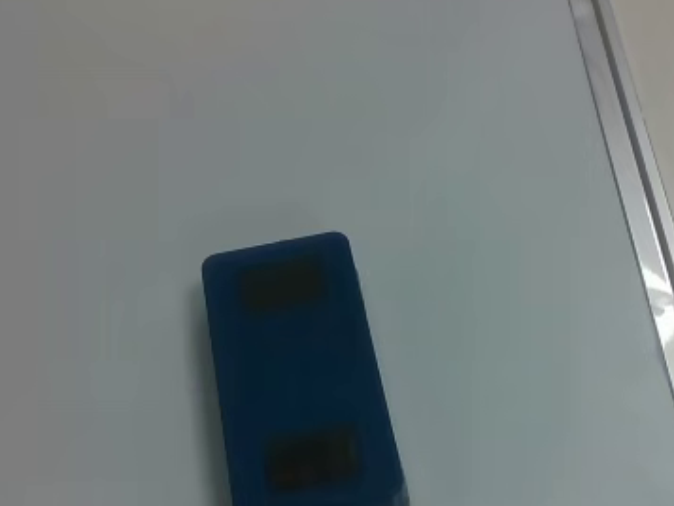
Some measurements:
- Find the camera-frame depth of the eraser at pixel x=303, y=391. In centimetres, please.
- It's roughly 38 cm from the lens.
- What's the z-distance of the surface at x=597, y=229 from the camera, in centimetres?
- The depth is 45 cm.
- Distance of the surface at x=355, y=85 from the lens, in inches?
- Maybe 20 in.
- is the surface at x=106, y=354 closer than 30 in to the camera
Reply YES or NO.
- YES
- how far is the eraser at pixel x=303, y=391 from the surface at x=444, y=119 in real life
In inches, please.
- It's about 6 in.
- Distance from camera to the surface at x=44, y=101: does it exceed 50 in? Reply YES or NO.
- NO
